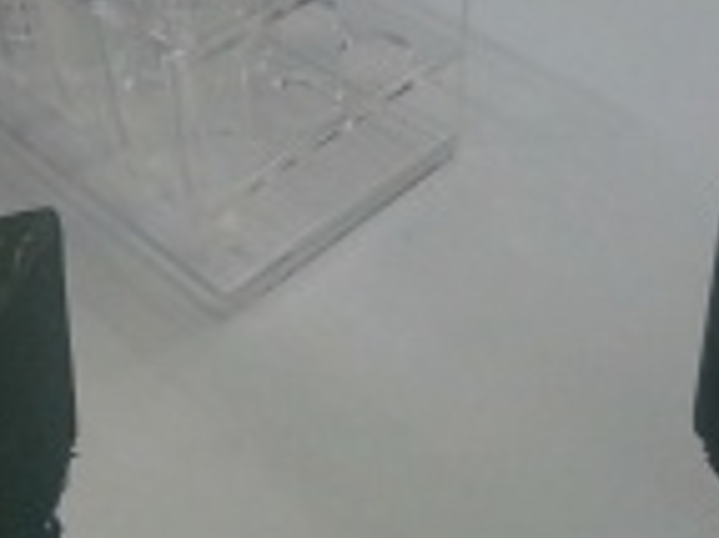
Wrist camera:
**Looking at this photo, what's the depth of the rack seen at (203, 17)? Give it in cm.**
about 20.4 centimeters

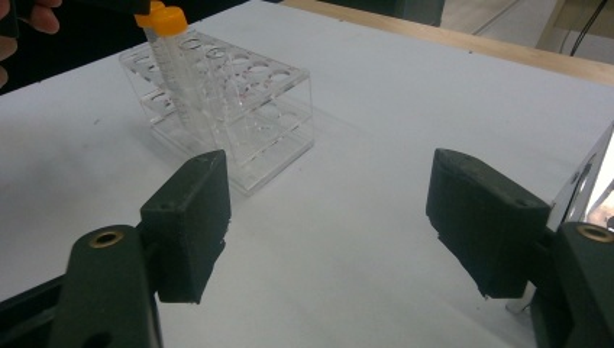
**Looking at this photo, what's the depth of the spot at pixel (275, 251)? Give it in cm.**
about 21.0 centimeters

